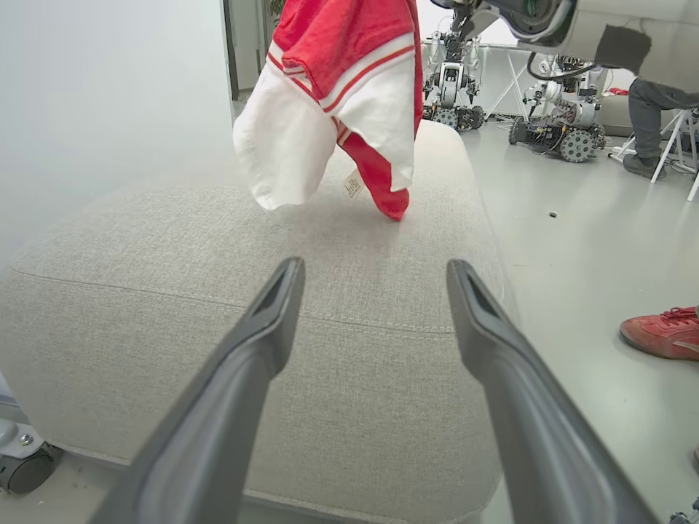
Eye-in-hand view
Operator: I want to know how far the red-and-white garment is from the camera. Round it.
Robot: 25 centimetres.
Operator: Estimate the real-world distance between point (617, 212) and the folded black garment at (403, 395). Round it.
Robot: I can't find the folded black garment in this picture.
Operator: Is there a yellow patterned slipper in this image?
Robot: No.
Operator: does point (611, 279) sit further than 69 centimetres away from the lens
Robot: Yes.
